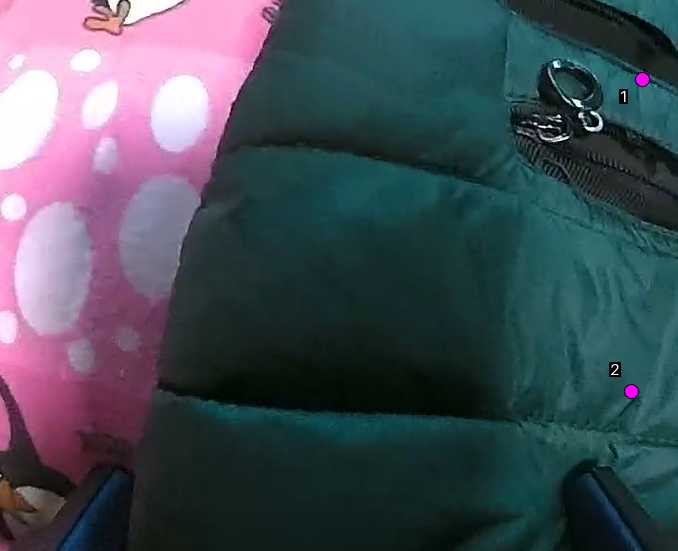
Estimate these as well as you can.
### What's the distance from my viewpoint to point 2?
0.095 m

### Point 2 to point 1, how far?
0.075 m

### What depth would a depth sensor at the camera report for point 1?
0.120 m

